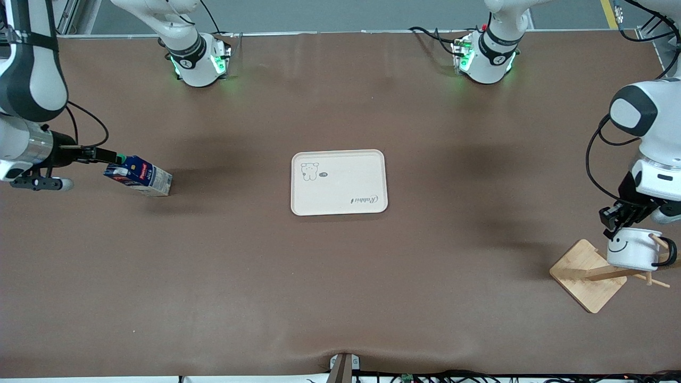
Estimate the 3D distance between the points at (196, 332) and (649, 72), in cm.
177.1
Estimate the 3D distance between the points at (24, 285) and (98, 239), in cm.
23.1
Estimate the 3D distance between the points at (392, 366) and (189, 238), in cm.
70.6
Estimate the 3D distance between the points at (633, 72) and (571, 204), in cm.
61.6
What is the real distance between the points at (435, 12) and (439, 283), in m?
2.093
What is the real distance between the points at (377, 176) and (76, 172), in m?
1.010
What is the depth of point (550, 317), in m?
0.989
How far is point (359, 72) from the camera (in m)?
1.286
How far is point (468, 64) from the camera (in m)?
1.253
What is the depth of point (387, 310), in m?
1.000
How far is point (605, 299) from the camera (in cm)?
99.0
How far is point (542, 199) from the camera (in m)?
1.111
